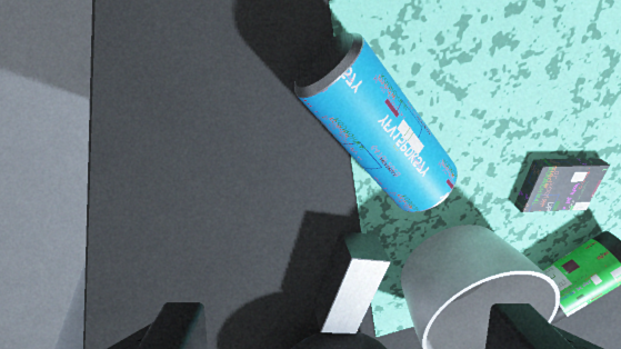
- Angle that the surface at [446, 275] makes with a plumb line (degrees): 6
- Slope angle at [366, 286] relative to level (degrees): 0
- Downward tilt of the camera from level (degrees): 57
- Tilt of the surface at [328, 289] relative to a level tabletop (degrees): 90
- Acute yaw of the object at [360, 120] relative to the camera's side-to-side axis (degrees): 51
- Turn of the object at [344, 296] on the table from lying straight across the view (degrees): 74
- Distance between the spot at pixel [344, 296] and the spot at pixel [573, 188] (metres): 0.228
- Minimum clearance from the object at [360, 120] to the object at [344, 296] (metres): 0.049
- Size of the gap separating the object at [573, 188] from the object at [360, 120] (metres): 0.095
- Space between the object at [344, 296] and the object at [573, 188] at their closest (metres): 0.133
